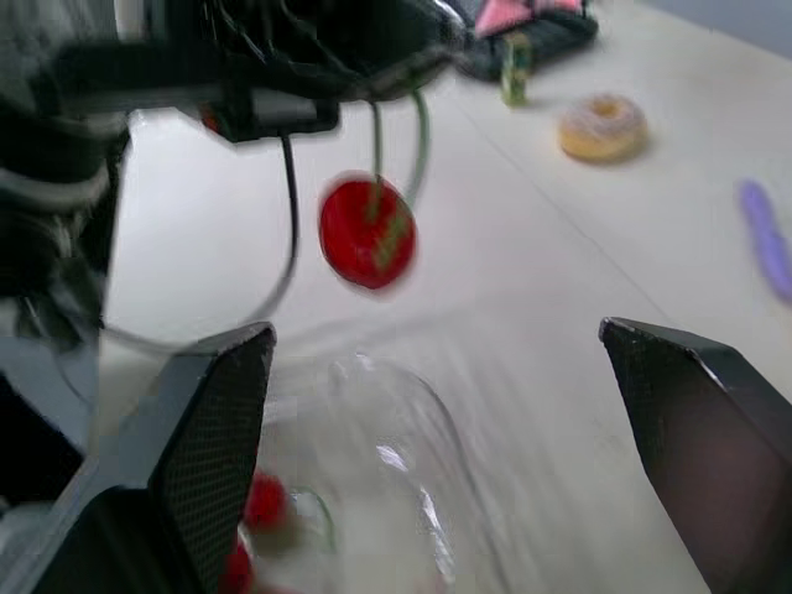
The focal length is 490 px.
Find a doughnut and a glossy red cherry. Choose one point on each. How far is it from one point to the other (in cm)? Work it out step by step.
Doughnut: pixel (603, 129), depth: about 44.8 cm
Glossy red cherry: pixel (366, 246), depth: about 12.9 cm
Difference in the image plane: about 24.5 cm
Depth difference = 44.8 - 12.9 = 31.9 cm
Straight-line distance = sqrt(difference in the image plane^2 + depth difference^2) = sqrt(24.5^2 + 31.9^2) = 40.2 cm
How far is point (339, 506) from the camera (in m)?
0.262
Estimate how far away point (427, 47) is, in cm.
7.7
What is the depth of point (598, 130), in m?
0.448
